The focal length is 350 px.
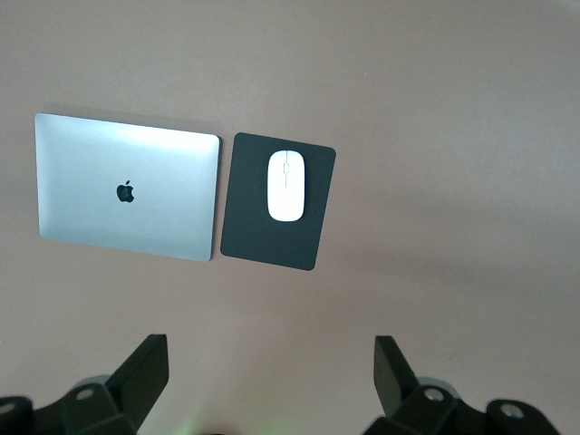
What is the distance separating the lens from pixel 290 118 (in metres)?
0.551

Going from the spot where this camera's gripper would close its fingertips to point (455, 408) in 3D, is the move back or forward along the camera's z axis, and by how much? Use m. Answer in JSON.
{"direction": "back", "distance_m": 0.065}

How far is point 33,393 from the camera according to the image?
68.4cm

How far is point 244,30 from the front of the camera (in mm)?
526

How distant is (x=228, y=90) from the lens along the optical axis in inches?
21.47

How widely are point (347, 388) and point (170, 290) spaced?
37.0 cm

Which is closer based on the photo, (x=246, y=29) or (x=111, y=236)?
(x=246, y=29)

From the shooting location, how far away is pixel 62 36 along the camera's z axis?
0.540 metres

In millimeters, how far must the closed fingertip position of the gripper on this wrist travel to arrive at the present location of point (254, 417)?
602

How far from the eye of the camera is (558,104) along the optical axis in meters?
0.528

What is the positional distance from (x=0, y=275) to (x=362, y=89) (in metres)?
0.710

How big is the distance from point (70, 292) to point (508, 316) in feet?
2.560

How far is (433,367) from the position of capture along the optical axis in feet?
2.072

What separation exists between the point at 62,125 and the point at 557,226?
819 mm

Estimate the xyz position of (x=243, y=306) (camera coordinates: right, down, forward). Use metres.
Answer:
(-0.088, 0.151, 0.623)

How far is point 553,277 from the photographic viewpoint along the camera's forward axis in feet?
1.921

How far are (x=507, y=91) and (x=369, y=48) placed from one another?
220 millimetres

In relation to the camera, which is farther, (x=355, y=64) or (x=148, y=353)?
(x=355, y=64)

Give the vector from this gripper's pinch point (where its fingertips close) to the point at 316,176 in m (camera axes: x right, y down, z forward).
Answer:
(0.049, -0.135, 0.404)

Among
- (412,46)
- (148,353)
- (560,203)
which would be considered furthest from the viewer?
(560,203)

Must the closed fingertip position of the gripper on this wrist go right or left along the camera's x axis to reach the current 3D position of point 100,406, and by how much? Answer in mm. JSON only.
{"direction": "left", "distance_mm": 44}

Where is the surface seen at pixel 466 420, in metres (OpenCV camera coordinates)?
(0.050, 0.057, 0.100)

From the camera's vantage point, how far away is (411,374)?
4.66 inches

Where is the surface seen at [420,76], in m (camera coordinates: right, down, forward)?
(0.194, -0.219, 0.528)

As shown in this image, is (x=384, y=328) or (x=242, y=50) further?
(x=384, y=328)

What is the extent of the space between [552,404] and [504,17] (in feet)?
2.182

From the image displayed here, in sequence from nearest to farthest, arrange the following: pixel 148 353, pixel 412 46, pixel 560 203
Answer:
pixel 148 353
pixel 412 46
pixel 560 203
